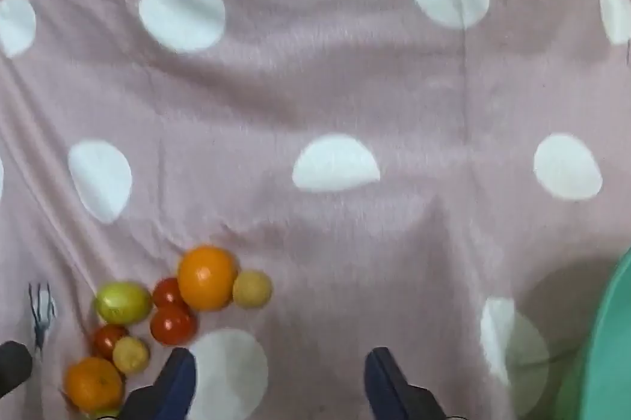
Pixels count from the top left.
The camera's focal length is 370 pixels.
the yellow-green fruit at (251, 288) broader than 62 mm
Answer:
no
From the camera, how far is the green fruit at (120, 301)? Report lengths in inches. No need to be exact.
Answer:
The green fruit at (120, 301) sits about 10 in away.
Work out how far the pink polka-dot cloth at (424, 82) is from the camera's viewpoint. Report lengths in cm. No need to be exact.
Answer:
The pink polka-dot cloth at (424, 82) sits about 25 cm away.
